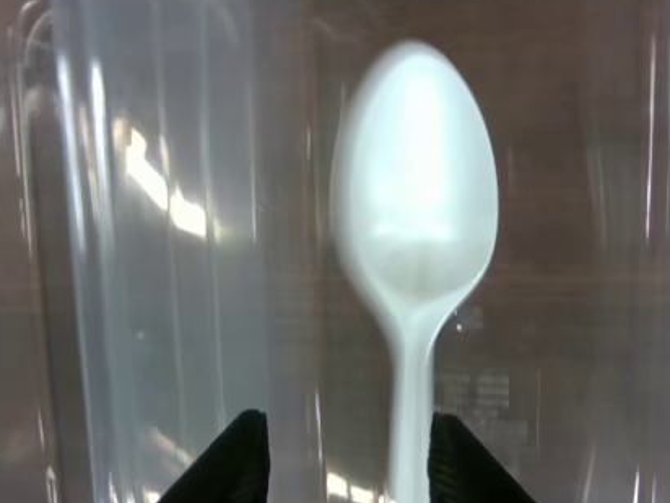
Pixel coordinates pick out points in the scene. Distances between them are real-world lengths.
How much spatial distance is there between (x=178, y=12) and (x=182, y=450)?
0.179 metres

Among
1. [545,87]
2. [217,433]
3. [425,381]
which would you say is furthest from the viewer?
[217,433]

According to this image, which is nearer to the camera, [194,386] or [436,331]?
[436,331]

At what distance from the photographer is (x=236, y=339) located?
0.699 feet

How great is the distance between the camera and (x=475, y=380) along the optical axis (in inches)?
7.34

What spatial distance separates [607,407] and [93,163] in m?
0.218

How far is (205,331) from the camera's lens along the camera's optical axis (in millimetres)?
217

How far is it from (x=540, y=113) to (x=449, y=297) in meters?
0.068

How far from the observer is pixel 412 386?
192 millimetres

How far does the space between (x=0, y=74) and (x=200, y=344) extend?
14.8 cm

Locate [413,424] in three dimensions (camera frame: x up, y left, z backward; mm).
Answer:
(-63, -29, -194)

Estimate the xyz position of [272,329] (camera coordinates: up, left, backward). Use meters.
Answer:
(-0.030, 0.024, -0.208)

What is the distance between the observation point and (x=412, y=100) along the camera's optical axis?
177 mm

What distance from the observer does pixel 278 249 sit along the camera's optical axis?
7.96 inches

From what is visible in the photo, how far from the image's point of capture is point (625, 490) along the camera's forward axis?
177 millimetres

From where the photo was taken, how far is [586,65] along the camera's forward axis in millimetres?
164

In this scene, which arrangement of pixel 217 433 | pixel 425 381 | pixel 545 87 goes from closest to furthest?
pixel 545 87 → pixel 425 381 → pixel 217 433

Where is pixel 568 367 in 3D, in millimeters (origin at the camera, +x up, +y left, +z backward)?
(-39, -79, -177)

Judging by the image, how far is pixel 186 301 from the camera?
21.8 centimetres

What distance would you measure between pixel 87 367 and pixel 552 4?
0.768 ft

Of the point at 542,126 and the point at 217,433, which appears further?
the point at 217,433

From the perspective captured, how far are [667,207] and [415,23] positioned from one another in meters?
0.102
